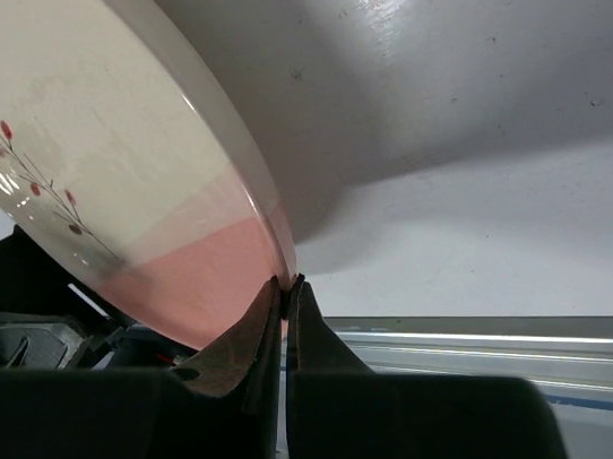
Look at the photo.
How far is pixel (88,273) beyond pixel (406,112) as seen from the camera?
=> ~12.2 cm.
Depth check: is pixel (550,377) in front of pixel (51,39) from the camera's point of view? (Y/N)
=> N.
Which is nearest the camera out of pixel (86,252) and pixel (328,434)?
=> Pixel (328,434).
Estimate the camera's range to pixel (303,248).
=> ~21.5 cm.
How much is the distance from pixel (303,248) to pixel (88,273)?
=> ~12.8 cm.
